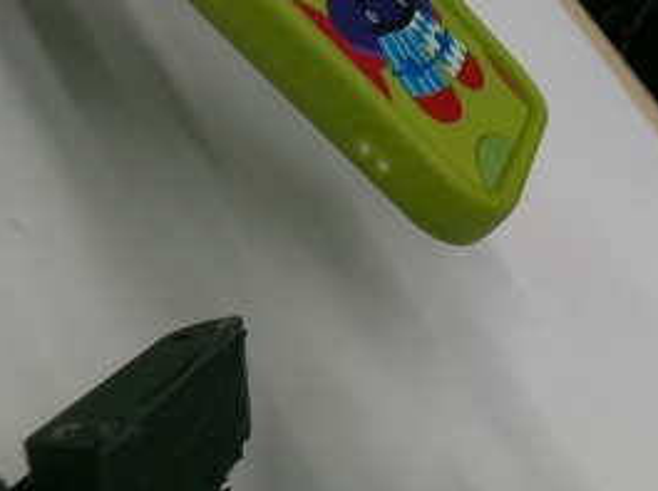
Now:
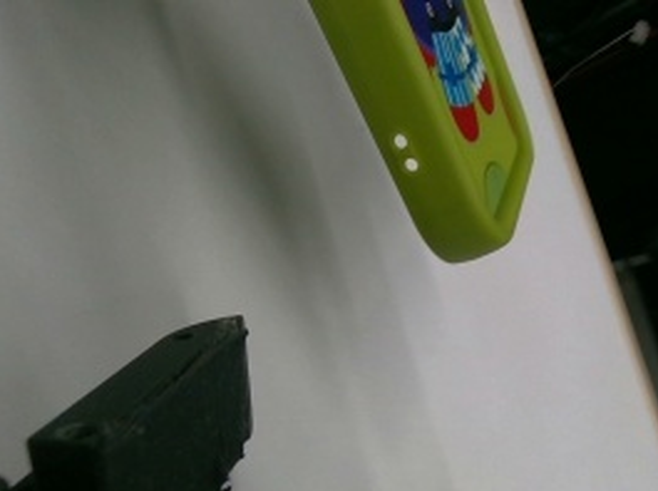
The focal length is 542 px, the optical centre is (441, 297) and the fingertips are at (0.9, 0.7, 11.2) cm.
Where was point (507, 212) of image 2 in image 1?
[510, 178]
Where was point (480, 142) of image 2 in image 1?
[465, 120]
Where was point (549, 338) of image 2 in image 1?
out of view
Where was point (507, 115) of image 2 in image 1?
[507, 83]
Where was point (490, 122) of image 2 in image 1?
[479, 97]
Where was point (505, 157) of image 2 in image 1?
[508, 125]
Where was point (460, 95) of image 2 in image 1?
[428, 83]
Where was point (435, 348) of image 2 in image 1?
[522, 333]
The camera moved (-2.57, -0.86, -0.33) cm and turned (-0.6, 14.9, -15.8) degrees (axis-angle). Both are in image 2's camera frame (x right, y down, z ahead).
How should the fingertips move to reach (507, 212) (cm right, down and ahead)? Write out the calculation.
In image 1: (510, 178)
Lens distortion: small
Without the rotation = (510, 178) rotated by (0.6, -14.9, 15.8) degrees = (401, 177)
Disparity in x = 401 − 507 = -106 px
Pixels from centre = 401 − 441 = -40 px
Depth = (focal length × move right − pixels from centre × move ahead) / disparity = (542 × (-2.57) − (-40) × (-0.33)) / (-106) = (-1392.94 − 13.2) / (-106) = -1406.14 / (-106) = 13.3 cm
Right of the camera = (x − centre x) × depth / focal length = (507 − 441) × 13.3 / 542 = 1.6 cm
Down from the camera = (y − centre y) × depth / focal length = (212 − 297) × 13.3 / 542 = -2.1 cm
From the fingertips = (right, down, depth) − fingertips = (1.6, -2.1, 13.3) − (0.9, 0.7, 11.2) = (0.7, -2.8, 2.1) cm
Between the fingers? no
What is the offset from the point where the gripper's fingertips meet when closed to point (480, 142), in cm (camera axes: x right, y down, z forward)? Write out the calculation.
In image 1: (465, 120)
Lens distortion: small
Without the rotation = (465, 120) rotated by (0.6, -14.9, 15.8) degrees = (373, 106)
Disparity in x = 373 − 480 = -107 px
Pixels from centre = 373 − 441 = -68 px
Depth = (focal length × move right − pixels from centre × move ahead) / disparity = (542 × (-2.57) − (-68) × (-0.33)) / (-107) = (-1392.94 − 22.44) / (-107) = -1415.38 / (-107) = 13.2 cm
Right of the camera = (x − centre x) × depth / focal length = (480 − 441) × 13.2 / 542 = 0.9 cm
Down from the camera = (y − centre y) × depth / focal length = (142 − 297) × 13.2 / 542 = -3.8 cm
From the fingertips = (right, down, depth) − fingertips = (0.9, -3.8, 13.2) − (0.9, 0.7, 11.2) = (0.0, -4.5, 2.0) cm
Between the fingers? no
